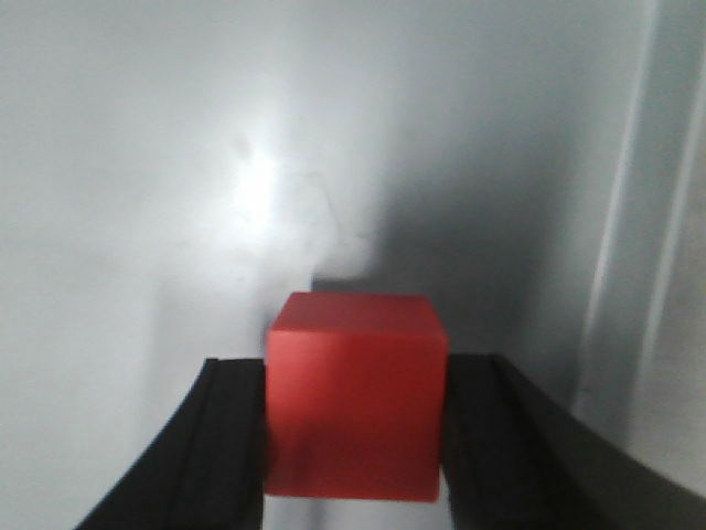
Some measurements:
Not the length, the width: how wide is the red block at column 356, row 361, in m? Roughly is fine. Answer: 0.03 m
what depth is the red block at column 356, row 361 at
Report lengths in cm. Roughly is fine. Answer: 10 cm
